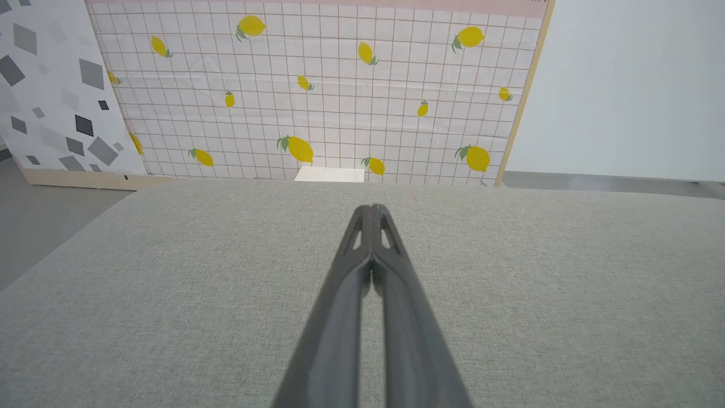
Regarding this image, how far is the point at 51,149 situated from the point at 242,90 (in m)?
0.783

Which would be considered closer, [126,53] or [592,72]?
[126,53]

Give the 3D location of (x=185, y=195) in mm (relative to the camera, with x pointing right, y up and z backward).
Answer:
(-253, -4, -404)

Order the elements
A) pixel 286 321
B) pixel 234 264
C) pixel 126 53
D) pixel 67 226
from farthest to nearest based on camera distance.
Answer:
pixel 67 226, pixel 126 53, pixel 234 264, pixel 286 321

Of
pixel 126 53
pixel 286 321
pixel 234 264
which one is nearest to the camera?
pixel 286 321

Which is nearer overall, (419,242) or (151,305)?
(151,305)

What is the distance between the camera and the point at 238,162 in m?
0.958

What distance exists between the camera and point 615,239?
317 millimetres

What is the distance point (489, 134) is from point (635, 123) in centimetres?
65.1

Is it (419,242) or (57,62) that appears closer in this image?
(419,242)

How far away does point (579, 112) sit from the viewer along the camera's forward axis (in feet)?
3.236

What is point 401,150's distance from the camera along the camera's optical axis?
907 millimetres

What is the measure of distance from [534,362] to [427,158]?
76.7cm

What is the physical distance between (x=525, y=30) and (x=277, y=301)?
2.876 ft

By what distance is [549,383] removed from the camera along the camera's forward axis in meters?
0.182

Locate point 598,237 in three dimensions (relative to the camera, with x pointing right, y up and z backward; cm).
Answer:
(28.4, -5.2, -31.9)

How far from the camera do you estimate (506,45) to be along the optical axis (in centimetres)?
74.1

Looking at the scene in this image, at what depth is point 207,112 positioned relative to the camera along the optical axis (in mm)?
868

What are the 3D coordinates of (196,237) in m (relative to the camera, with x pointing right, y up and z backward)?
(-0.186, -0.051, -0.317)

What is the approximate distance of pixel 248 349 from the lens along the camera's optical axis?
20.3 cm

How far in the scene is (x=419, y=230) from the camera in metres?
0.323

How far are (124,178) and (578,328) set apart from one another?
1.319 meters

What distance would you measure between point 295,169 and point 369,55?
434mm
